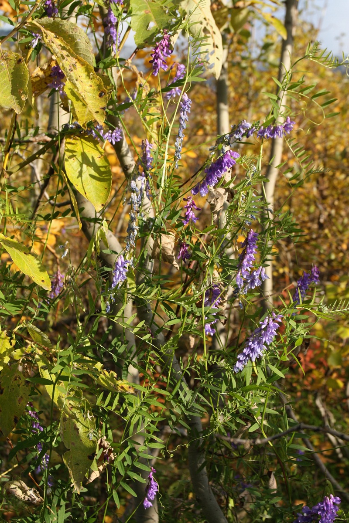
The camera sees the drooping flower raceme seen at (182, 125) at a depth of 0.641 m.
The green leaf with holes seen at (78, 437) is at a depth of 0.572 m.
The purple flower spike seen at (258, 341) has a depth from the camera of 0.590 m.
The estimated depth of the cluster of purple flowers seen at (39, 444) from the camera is 0.685 m.
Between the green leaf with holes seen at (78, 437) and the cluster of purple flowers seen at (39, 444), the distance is 0.130 m.
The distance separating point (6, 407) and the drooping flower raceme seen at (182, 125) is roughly 0.291 m.
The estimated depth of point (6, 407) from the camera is 0.594 m.
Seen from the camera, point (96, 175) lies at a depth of 0.650 m.
